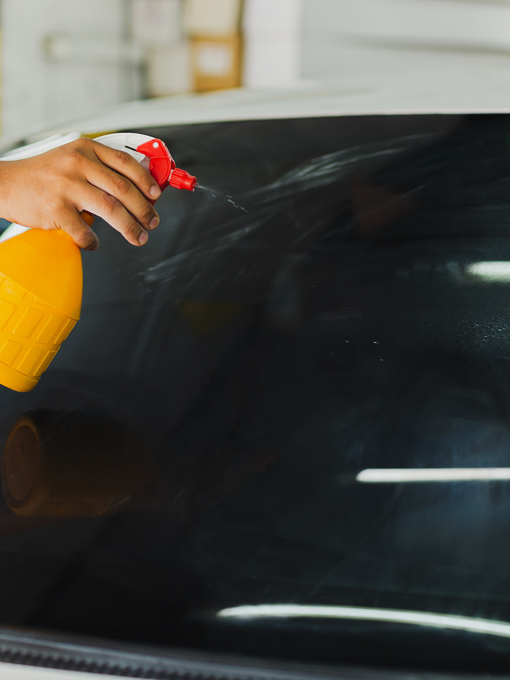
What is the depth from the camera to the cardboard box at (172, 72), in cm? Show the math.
Edge pixels: (169, 42), (169, 95)
Actual size parallel to the image plane ~ 19.7 cm
Size in pixels = 95 - 42 = 53 px
Focal length ~ 870 px
Depth = focal length * actual size / size in pixels = 870 * 19.7 / 53 = 323.4 cm
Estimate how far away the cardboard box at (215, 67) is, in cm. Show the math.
Edge pixels: (215, 38), (215, 90)
Actual size parallel to the image plane ~ 18.6 cm
Size in pixels = 90 - 38 = 52 px
Depth = focal length * actual size / size in pixels = 870 * 18.6 / 52 = 311.2 cm
